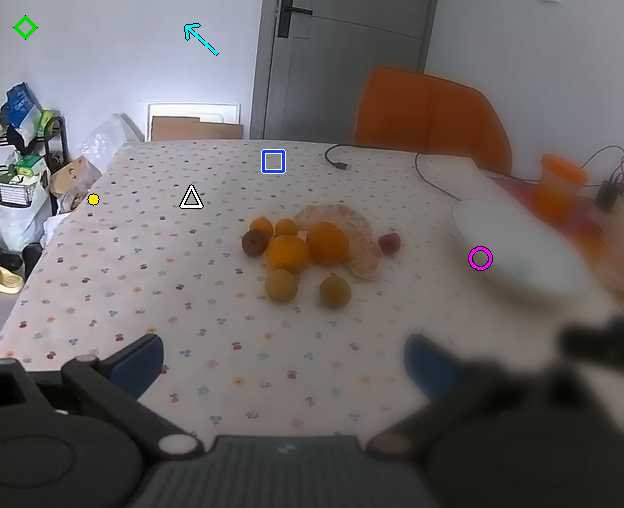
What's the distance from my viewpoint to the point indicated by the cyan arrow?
142.1cm
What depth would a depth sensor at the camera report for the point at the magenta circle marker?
35.9cm
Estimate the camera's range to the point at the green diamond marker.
114.0cm
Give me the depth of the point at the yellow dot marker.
39.6cm
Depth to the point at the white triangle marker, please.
43.6cm
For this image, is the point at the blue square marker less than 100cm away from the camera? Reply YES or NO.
YES
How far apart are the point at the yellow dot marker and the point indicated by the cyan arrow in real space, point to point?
147.6cm
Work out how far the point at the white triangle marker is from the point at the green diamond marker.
182.0cm
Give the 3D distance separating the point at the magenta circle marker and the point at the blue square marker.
34.7cm
